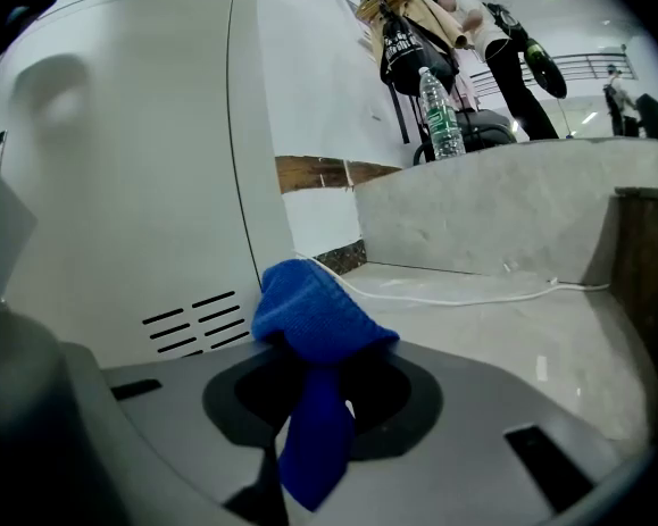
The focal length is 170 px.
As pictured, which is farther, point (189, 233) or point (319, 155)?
point (319, 155)

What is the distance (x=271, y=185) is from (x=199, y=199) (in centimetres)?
5.1

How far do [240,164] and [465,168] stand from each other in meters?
0.474

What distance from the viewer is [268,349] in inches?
3.04

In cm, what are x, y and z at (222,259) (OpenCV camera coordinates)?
(-7.1, -0.2, 10.3)

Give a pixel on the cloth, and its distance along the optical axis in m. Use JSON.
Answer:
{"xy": [315, 312], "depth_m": 0.085}

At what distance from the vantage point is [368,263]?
0.665m

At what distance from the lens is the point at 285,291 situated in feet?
0.320

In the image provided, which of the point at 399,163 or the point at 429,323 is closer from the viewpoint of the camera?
the point at 429,323

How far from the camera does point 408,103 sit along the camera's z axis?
1086 millimetres

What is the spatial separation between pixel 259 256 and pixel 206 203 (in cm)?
5.1

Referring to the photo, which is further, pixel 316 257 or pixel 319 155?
pixel 319 155

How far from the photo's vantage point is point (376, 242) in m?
0.614

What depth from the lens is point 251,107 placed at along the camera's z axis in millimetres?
95

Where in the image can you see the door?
(127, 193)

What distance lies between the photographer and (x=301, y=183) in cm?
59.6

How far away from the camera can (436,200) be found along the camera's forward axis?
0.402 metres

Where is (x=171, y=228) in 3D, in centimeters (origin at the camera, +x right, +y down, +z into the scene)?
(-9.6, -2.0, 8.1)

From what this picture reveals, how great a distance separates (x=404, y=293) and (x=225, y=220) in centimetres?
36.6
